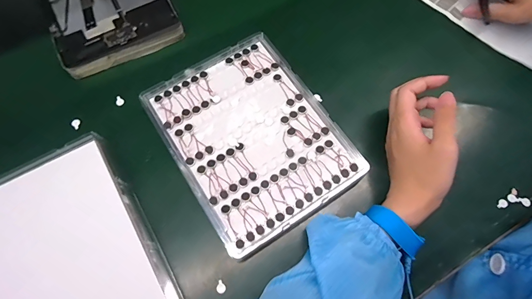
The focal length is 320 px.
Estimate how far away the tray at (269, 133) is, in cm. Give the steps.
Endpoints: (202, 60), (297, 224)
Actual size ≈ 21.4 cm
Size in the image = √((297 − 202)² + (224 − 60)²) = 190 px
Distance = focal length × actual size ÷ size in the image = 320 × 21.4 ÷ 190 = 36.0 cm
